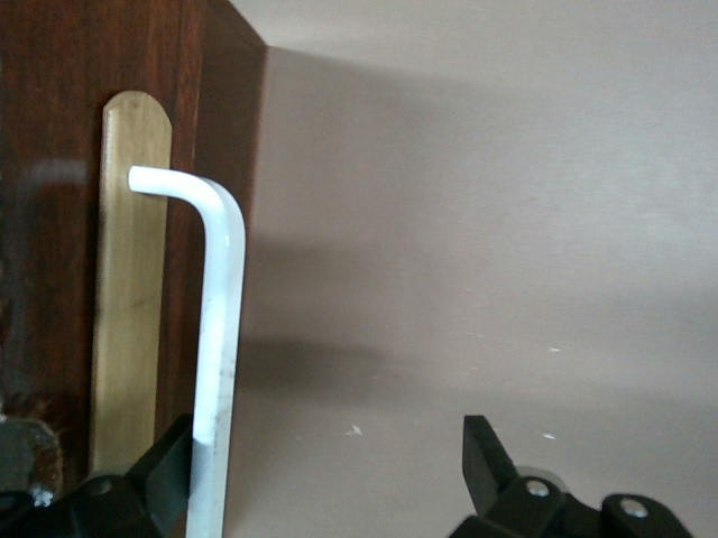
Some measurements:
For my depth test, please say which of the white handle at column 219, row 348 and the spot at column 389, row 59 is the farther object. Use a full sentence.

Measured from the camera, the farther of the white handle at column 219, row 348 and the spot at column 389, row 59 is the spot at column 389, row 59.

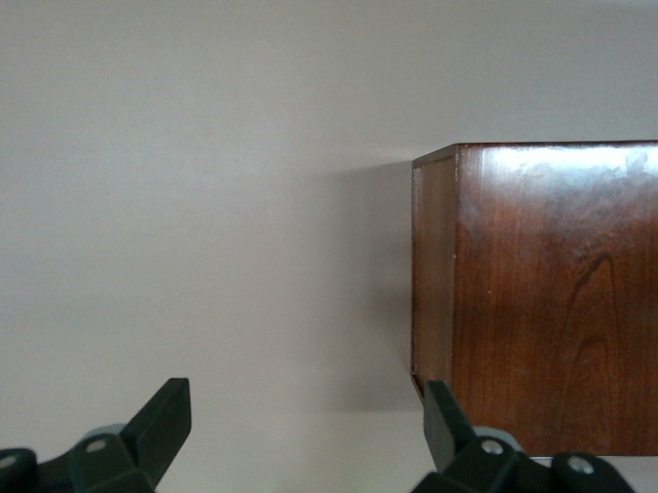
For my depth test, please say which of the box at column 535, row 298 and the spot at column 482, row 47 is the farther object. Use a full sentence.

Measured from the camera, the farther of the box at column 535, row 298 and the spot at column 482, row 47 is the spot at column 482, row 47.

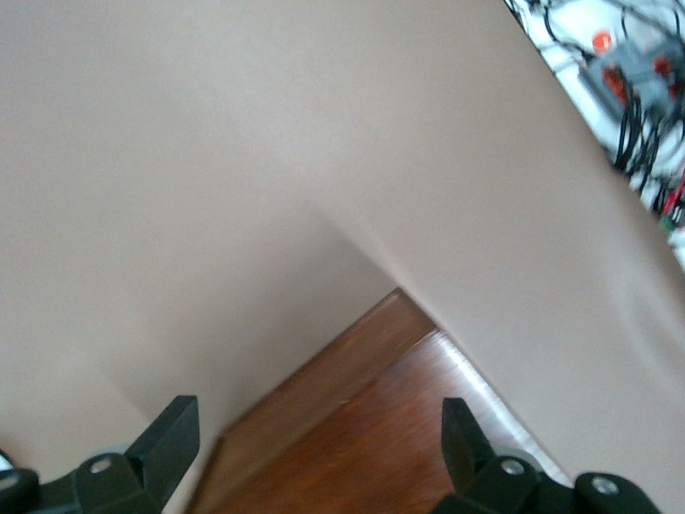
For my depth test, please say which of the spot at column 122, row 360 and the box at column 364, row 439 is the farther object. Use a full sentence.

Measured from the camera, the farther of the spot at column 122, row 360 and the box at column 364, row 439 is the spot at column 122, row 360.

